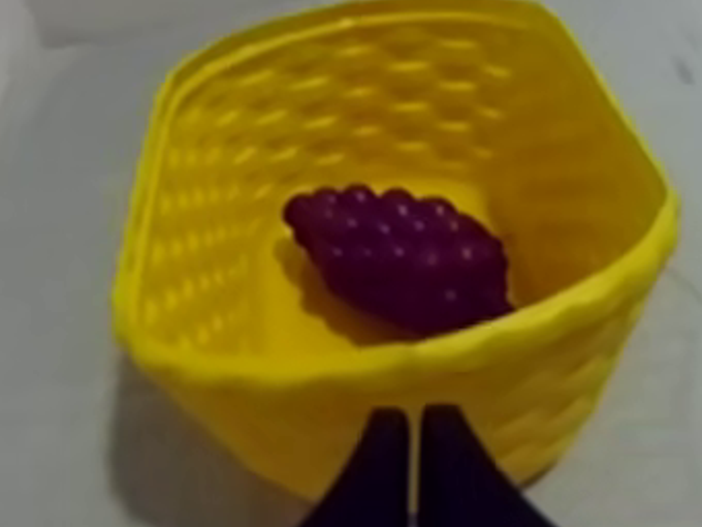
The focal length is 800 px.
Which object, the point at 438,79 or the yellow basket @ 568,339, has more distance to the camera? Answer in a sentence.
The point at 438,79 lies farther out.
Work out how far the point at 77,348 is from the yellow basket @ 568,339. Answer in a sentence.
It comes to 282 mm.
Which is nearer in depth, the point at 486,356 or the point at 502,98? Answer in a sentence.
The closer one is the point at 486,356.
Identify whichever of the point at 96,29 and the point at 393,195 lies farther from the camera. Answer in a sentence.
The point at 96,29 is the farther one.
